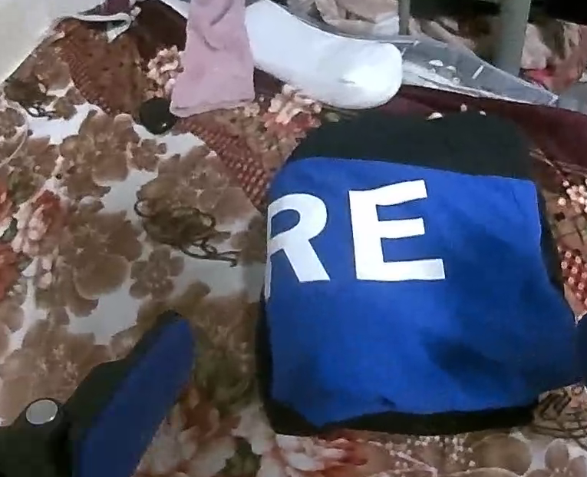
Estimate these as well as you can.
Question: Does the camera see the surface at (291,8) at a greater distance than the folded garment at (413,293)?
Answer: Yes

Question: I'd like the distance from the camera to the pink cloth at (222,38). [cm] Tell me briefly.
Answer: Its depth is about 92.5 centimetres.

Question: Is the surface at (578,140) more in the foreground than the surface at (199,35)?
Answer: Yes

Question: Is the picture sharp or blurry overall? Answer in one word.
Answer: Blurry

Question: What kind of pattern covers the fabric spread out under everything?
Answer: It has a floral pattern with brown and reddish flowers on a pale background.

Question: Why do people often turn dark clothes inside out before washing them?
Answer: It helps keep the outer side from fading and wearing.

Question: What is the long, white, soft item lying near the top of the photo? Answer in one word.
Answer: Sock

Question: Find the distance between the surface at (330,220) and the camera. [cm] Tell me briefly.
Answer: Looks like 44.1 centimetres.

